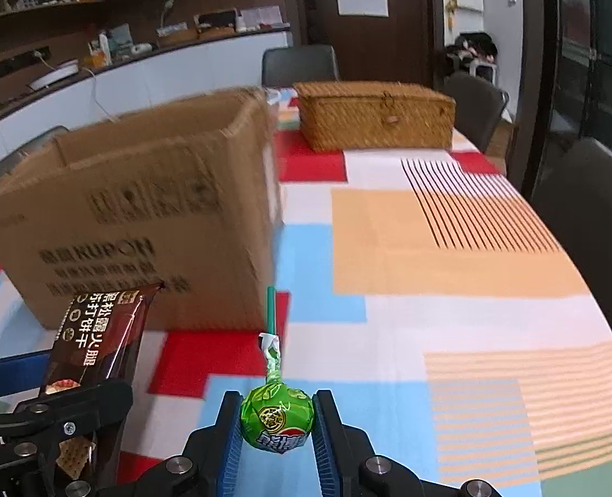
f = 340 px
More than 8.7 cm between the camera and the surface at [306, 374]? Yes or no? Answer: yes
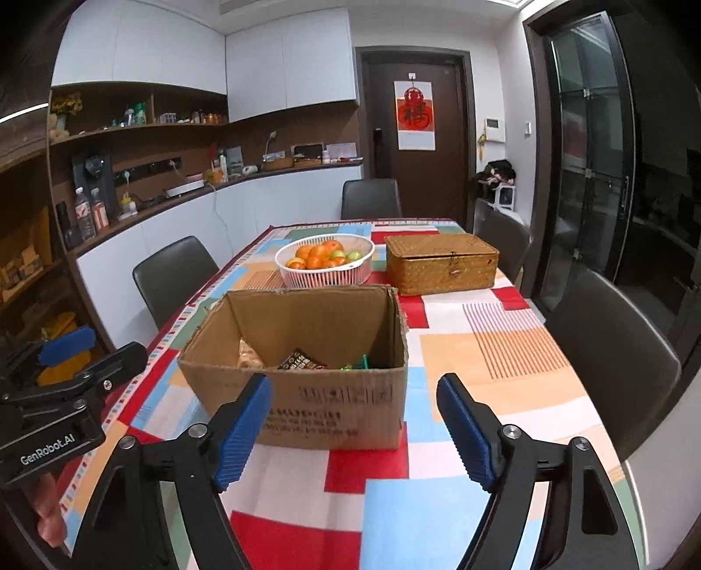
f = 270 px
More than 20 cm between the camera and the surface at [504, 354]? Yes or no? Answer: yes
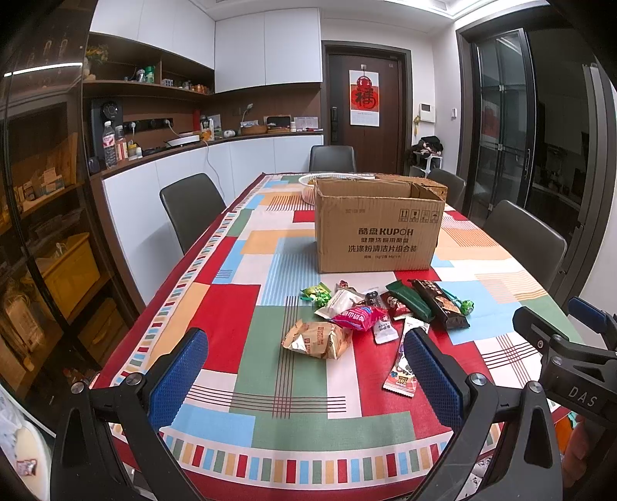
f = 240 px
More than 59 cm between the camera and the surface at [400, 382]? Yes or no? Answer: no
